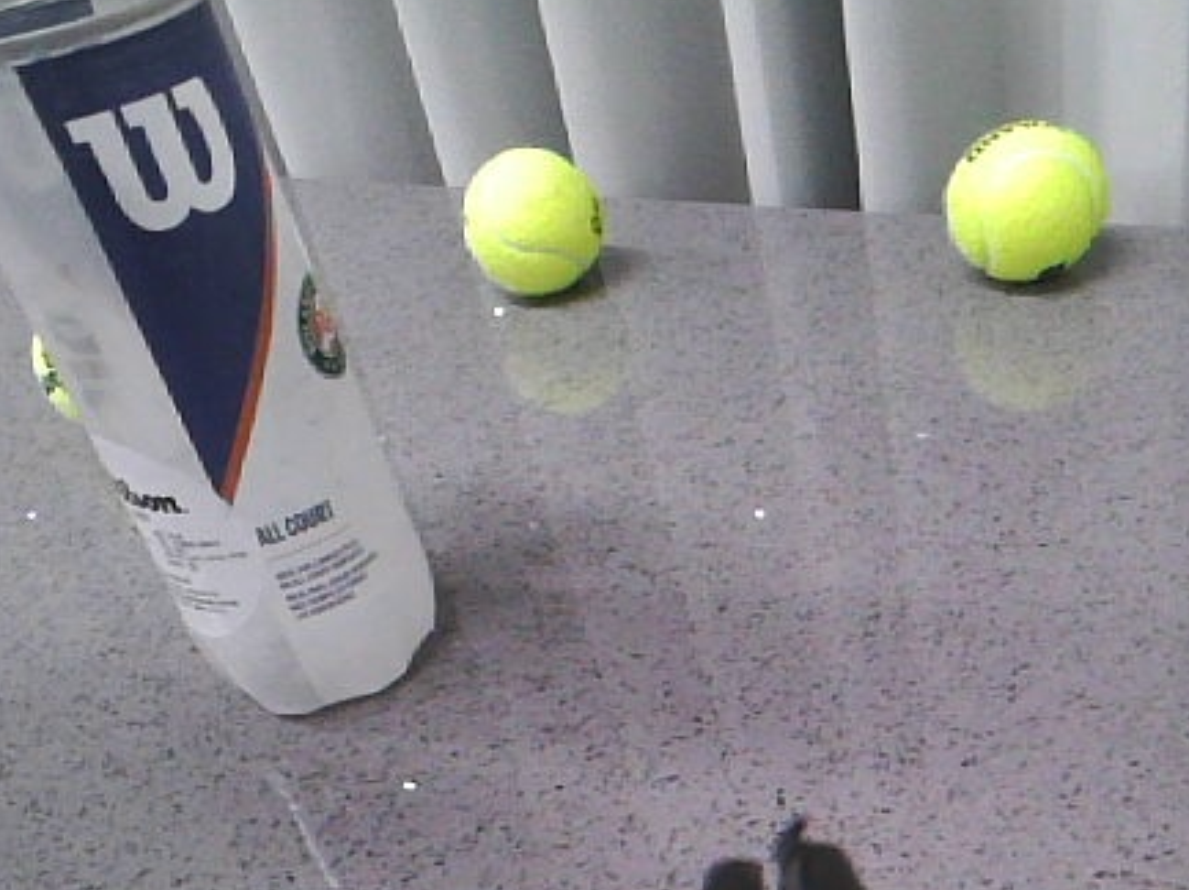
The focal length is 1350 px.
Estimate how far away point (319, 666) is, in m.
0.415
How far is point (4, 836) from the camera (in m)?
0.404
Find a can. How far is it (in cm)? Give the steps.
Position in the image: (201, 341)
Opposite edges: (70, 394), (317, 267)
Size in pixels = √((317 − 70)² + (394 − 267)²) = 278 px
Actual size ≈ 7.1 cm
Distance = focal length × actual size / size in pixels = 1350 × 7.1 / 278 = 34.5 cm
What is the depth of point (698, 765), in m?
0.387
